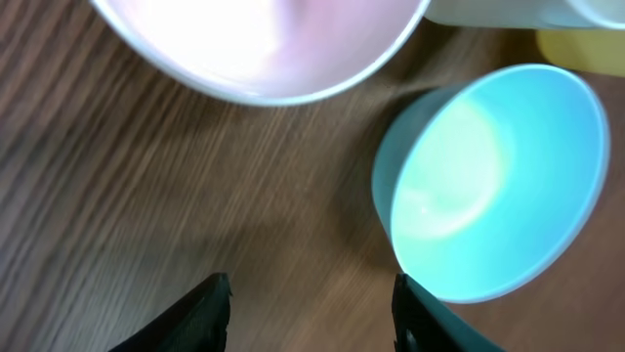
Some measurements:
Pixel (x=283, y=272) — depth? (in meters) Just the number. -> 0.189
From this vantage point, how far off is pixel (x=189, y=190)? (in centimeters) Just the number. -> 15.8
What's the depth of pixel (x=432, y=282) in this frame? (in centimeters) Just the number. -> 16.9
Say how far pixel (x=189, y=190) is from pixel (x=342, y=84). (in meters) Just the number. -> 0.112
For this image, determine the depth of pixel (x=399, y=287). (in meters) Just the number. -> 0.088
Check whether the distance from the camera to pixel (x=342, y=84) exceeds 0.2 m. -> no
